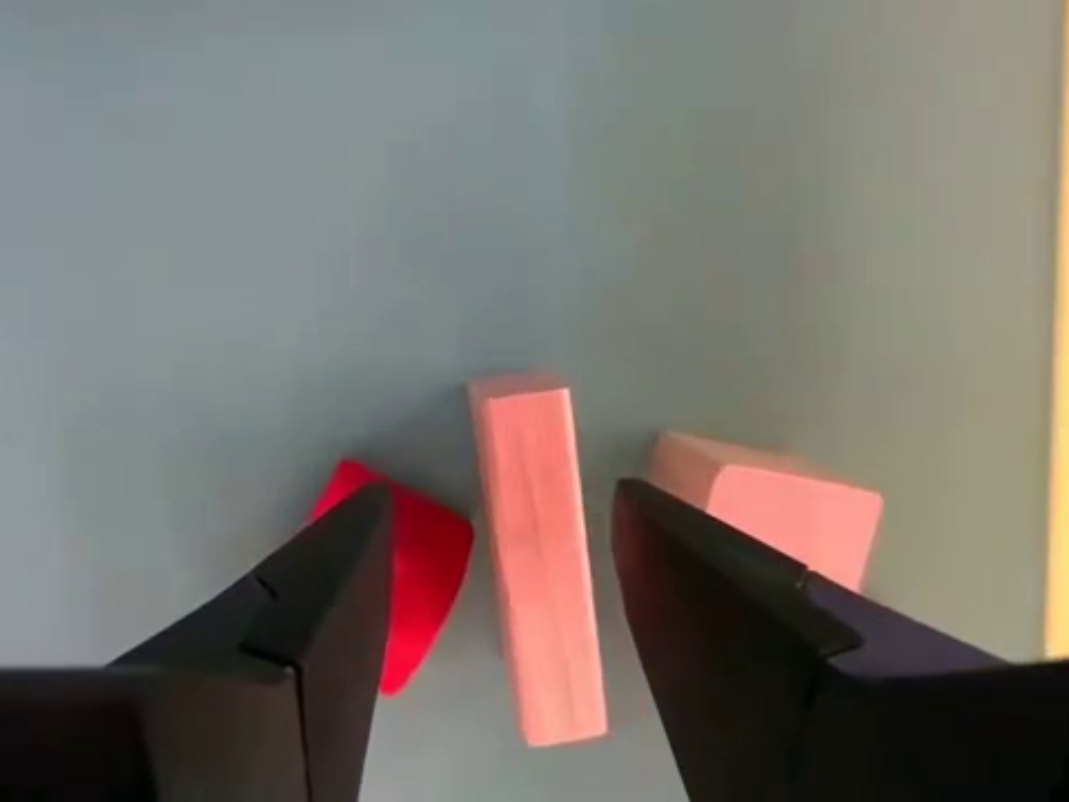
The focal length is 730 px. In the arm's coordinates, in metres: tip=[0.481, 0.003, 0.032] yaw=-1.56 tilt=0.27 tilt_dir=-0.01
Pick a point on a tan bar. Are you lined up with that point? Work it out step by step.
Tan bar: pixel (540, 560)
Going straight down, the gripper lands at: (519, 517)
Error right in the image ≈ 0.003 m
Error up in the image ≈ -0.007 m
Image right, in the arm's axes = (cos(yaw), sin(yaw)) = (cos(-1.56), sin(-1.56)) = (0.011, -1.000)
Image up, in the arm's axes = (-sin(yaw), cos(yaw)) = (1.000, 0.011)
Move = error right × image right + error up × image up = 0.003 × (0.011, -1.000) + (-0.007) × (1.000, 0.011) = (-0.007, -0.003) m
Goal = tip + move = (0.481, 0.003) + (-0.007, -0.003) = (0.474, 0.000) m
Distance to move = √((-0.007)² + (-0.003)²) = 0.008 m
Lined up (within 0.02 m)? 0.008 < 0.02, so yes
